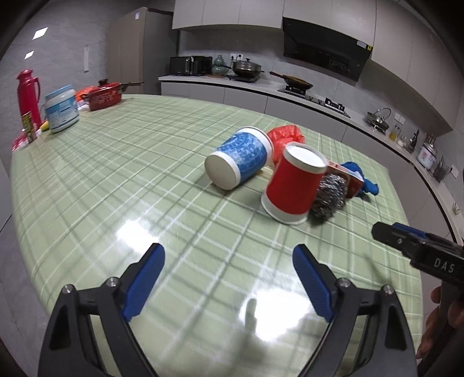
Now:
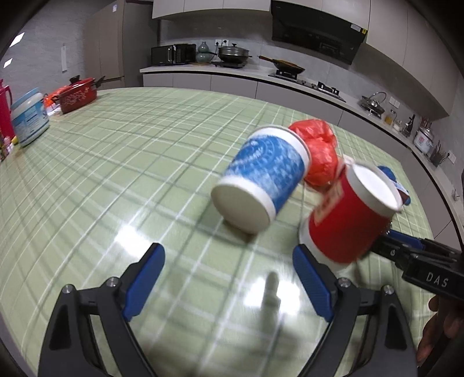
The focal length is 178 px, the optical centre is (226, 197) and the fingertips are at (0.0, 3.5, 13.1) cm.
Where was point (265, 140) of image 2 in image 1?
[240, 134]
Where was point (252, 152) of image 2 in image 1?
[230, 140]
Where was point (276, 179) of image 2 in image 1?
[241, 154]
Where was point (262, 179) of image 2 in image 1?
[232, 154]
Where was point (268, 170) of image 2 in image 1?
[237, 149]
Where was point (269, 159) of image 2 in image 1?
[239, 143]
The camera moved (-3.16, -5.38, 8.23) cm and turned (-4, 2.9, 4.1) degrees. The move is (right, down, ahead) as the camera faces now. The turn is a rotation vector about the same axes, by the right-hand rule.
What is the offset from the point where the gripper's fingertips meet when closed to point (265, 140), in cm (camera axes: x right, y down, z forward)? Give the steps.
Match in image 1: (240, 134)
Lens distortion: small
Without the rotation = (240, 134) rotated by (4, -2.9, -4.1) degrees = (226, 119)
Parallax in x = 226 - 265 = -39 px
Pixels from centre = 226 - 226 = 0 px
Depth = (focal length × move right - pixels from centre × move ahead) / parallax = (178 × (-3.16) - 0 × 8.23) / (-39) = (-562.48 - 0) / (-39) = -562.48 / (-39) = 14.4 cm
Right of the camera ≈ 3.3 cm
Down from the camera ≈ -4.9 cm
From the fingertips = (right, down, depth) - fingertips = (3.3, -4.9, 14.4) - (0.0, 3.5, 13.1) = (3.3, -8.4, 1.3) cm
Between the fingers? no
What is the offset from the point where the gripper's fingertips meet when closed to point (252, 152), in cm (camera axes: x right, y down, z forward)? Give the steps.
Match in image 1: (230, 140)
Lens distortion: small
Without the rotation = (230, 140) rotated by (4, -2.9, -4.1) degrees = (216, 126)
Parallax in x = 216 - 252 = -36 px
Pixels from centre = 216 - 226 = -10 px
Depth = (focal length × move right - pixels from centre × move ahead) / parallax = (178 × (-3.16) - (-10) × 8.23) / (-36) = (-562.48 - (-82.3)) / (-36) = -480.18 / (-36) = 13.3 cm
Right of the camera = (x - centre x) × depth / focal length = (252 - 226) × 13.3 / 178 = 1.9 cm
Down from the camera = (y - centre y) × depth / focal length = (152 - 197) × 13.3 / 178 = -3.4 cm
From the fingertips = (right, down, depth) - fingertips = (1.9, -3.4, 13.3) - (0.0, 3.5, 13.1) = (1.9, -6.9, 0.2) cm
Between the fingers? no
